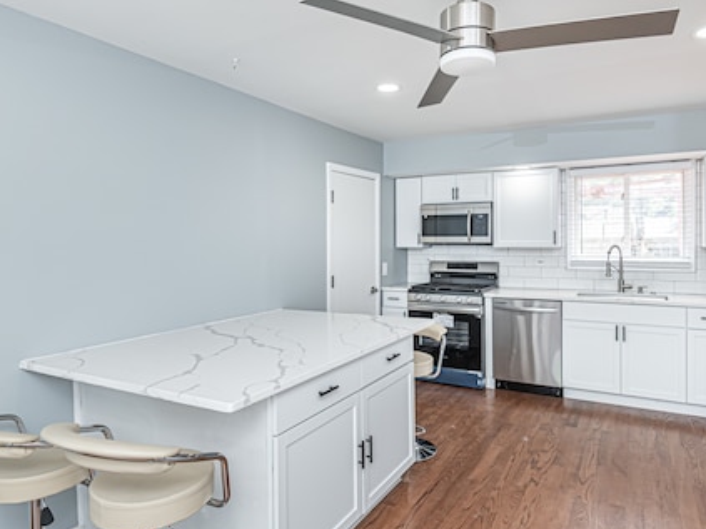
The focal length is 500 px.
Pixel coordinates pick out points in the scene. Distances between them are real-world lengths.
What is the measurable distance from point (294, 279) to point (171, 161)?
1325mm

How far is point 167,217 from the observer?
286cm

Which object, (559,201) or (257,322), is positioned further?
(559,201)

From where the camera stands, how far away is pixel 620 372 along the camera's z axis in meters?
3.97

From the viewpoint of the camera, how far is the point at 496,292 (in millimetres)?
4632

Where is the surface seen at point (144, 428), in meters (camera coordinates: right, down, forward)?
(-0.86, 0.68, 2.14)

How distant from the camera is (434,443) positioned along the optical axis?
3403 millimetres

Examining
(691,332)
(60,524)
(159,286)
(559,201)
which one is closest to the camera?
(60,524)

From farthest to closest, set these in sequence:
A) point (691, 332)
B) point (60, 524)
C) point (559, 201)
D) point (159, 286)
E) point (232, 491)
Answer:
point (559, 201) > point (691, 332) > point (159, 286) > point (60, 524) > point (232, 491)

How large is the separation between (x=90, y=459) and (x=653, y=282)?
446 centimetres

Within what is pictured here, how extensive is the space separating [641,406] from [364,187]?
3.06 m

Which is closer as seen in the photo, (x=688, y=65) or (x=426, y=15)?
(x=426, y=15)

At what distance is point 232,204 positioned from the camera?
10.8 feet

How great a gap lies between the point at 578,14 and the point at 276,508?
2.37m

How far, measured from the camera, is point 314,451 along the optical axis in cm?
207

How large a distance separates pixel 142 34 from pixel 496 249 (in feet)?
12.2

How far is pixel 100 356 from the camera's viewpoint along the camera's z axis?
2.31m

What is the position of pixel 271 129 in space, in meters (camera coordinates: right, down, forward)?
(-0.57, -0.96, 3.62)

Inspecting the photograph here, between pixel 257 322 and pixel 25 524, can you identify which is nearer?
pixel 25 524

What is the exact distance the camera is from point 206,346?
8.11 feet

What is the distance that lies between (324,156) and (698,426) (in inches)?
140

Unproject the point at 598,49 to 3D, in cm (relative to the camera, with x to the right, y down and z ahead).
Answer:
(129, -113, 254)

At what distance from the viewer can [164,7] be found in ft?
7.18
